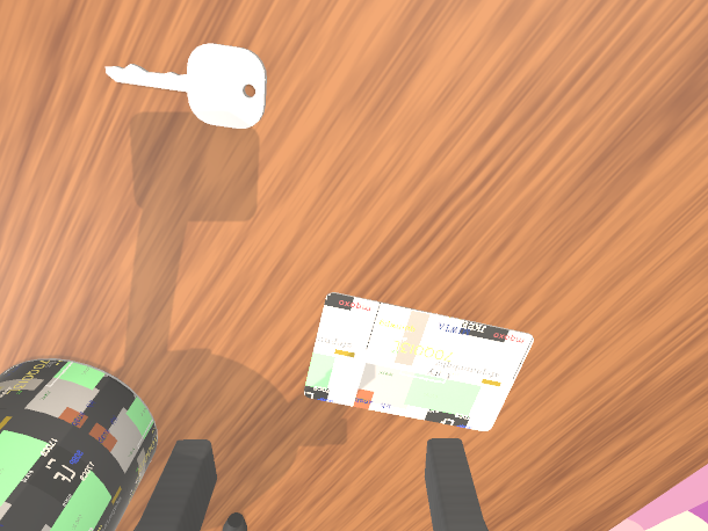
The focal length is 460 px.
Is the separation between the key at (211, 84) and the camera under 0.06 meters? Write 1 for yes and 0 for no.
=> 0
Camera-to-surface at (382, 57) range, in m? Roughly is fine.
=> 0.14 meters
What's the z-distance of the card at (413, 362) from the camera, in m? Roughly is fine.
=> 0.19 meters
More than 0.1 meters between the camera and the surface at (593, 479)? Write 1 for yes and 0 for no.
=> 1
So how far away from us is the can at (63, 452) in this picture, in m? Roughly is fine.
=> 0.16 meters
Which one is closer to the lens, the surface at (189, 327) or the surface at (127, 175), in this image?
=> The surface at (127, 175)
